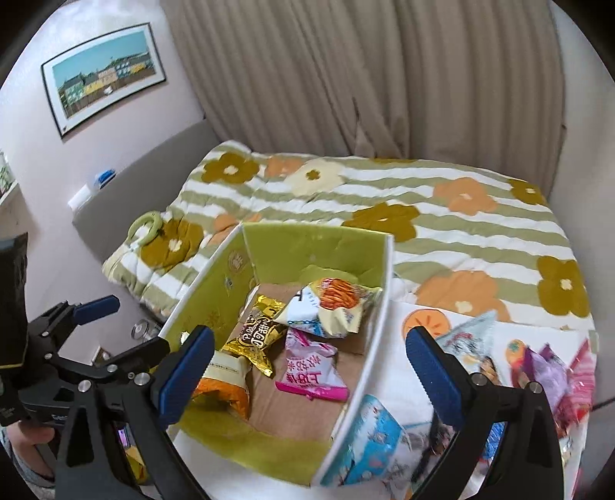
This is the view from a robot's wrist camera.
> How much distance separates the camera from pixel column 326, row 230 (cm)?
I'd say 33 cm.
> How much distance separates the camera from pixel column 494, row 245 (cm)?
I'd say 59 cm.
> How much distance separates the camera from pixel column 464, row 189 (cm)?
I'd say 79 cm.
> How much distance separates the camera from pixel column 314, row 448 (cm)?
I'd say 22 cm.
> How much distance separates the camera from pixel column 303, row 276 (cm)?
I'd say 40 cm.
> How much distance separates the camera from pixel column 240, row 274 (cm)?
I'd say 39 cm.
